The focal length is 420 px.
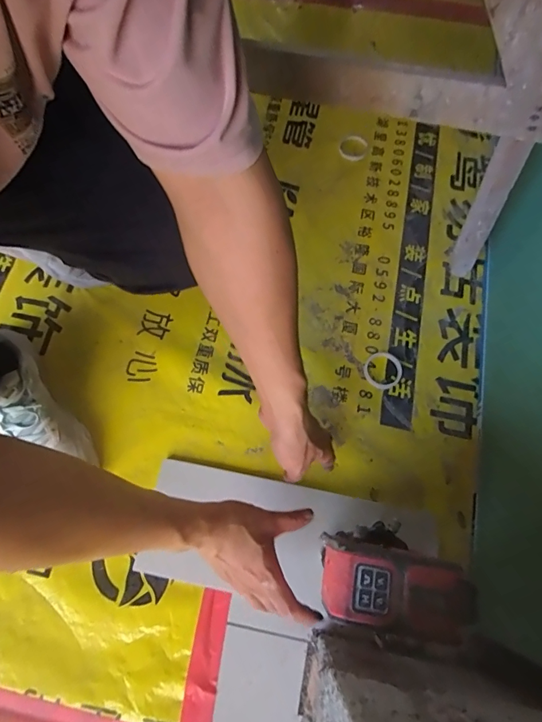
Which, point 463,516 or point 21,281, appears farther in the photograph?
point 21,281

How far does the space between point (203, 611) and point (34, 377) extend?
0.388 meters

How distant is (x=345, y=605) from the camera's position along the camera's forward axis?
1.169 ft

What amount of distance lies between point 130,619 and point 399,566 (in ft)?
1.236

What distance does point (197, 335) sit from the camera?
68.3 centimetres

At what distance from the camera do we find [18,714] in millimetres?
511

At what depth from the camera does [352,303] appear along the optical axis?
703 millimetres

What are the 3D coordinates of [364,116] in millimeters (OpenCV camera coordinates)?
(184, -479, 825)

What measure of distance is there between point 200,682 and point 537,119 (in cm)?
78.2

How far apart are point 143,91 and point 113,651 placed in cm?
61.6

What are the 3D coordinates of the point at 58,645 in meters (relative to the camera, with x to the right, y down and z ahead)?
(-0.272, 0.365, 0.538)

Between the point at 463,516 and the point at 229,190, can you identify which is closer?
the point at 229,190

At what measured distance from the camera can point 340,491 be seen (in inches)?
23.82

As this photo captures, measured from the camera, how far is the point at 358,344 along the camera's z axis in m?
0.680

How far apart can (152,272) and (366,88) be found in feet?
1.085

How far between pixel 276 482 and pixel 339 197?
51.7 centimetres

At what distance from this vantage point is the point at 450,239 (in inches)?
29.09

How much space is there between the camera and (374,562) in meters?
0.370

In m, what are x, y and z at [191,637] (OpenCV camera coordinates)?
(-0.102, 0.354, 0.539)

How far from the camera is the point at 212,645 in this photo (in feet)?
1.773

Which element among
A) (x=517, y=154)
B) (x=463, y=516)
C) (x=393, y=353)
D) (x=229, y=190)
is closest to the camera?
(x=229, y=190)

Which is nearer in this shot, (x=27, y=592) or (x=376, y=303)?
(x=27, y=592)

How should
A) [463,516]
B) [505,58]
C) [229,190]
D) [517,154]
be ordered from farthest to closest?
1. [463,516]
2. [517,154]
3. [505,58]
4. [229,190]
